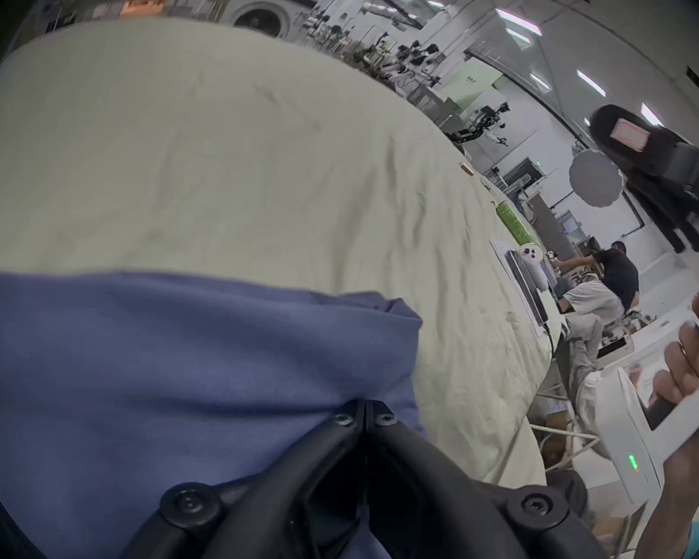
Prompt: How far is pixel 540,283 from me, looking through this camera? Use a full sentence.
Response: The camera is separated from pixel 540,283 by 51.9 cm.

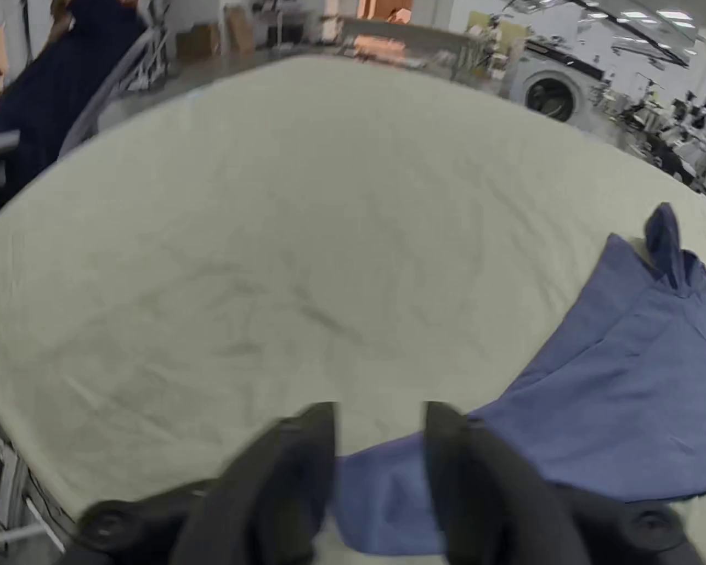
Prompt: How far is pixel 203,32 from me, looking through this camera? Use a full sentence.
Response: The camera is separated from pixel 203,32 by 342.5 cm.

